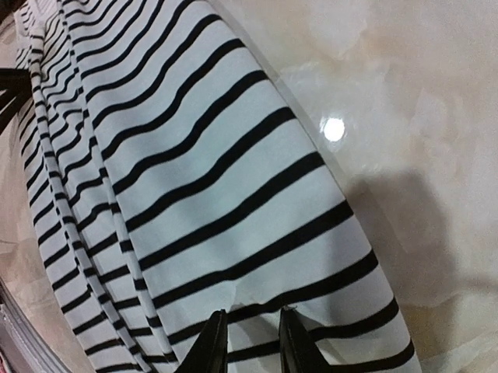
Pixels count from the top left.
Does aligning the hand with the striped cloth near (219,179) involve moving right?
Nope.
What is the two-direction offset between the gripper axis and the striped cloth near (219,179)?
Left by 1.3 cm, then up by 4.5 cm.
